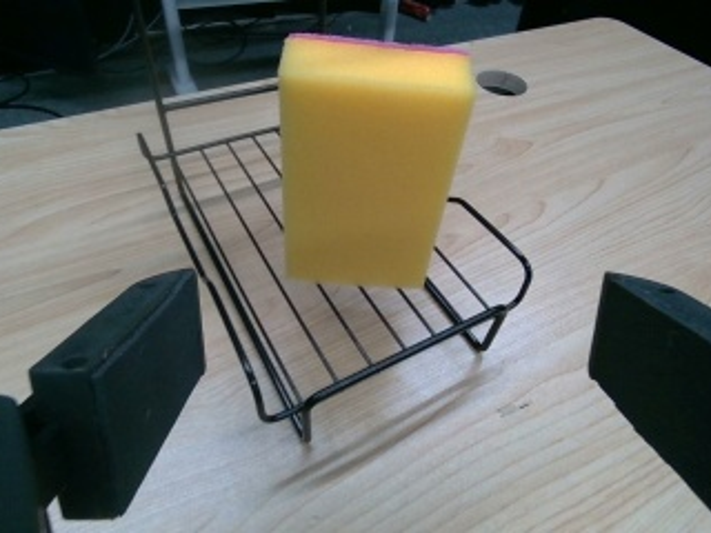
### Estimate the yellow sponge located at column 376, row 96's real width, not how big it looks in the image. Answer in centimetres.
7

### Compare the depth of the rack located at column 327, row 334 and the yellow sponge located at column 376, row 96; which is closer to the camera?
yellow sponge

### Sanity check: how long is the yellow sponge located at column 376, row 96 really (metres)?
0.11

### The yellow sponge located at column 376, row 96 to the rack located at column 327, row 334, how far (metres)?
0.14

